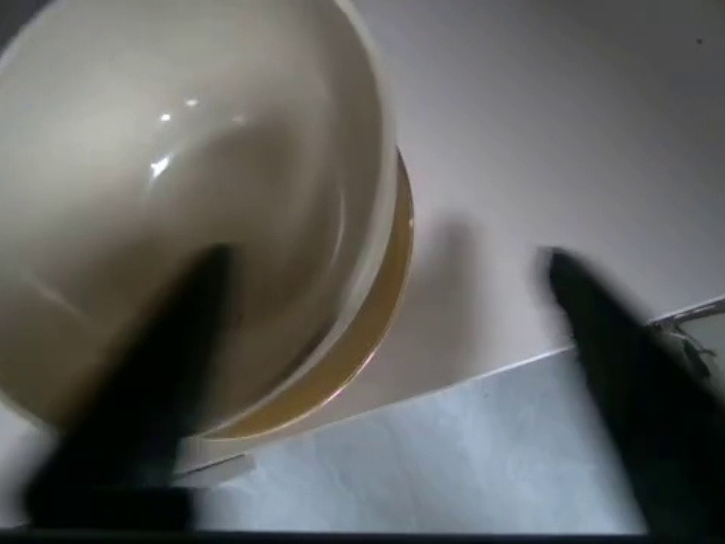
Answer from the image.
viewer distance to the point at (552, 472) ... 22 in
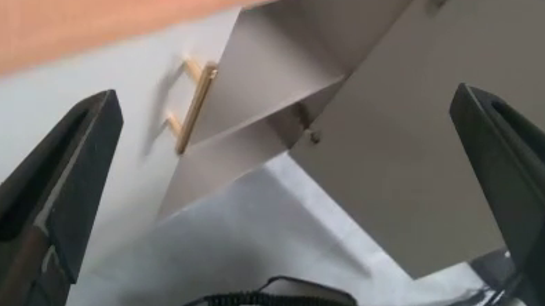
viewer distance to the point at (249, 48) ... 31 in
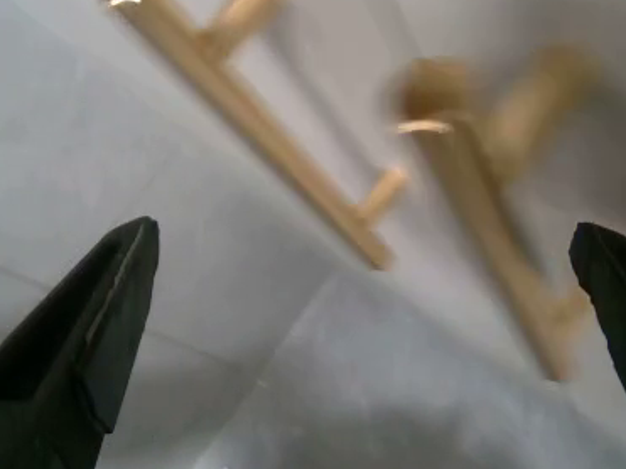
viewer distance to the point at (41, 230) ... 24 in
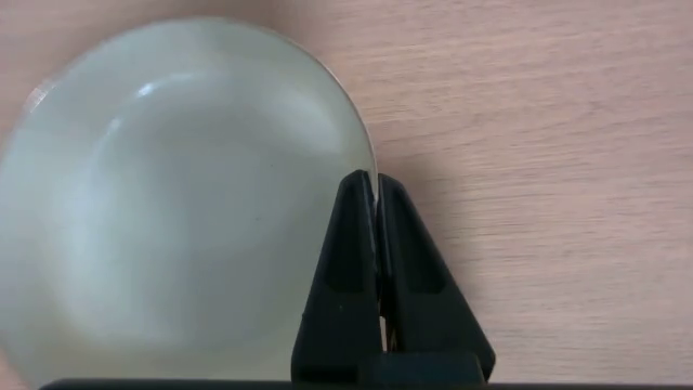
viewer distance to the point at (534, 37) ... 6 in
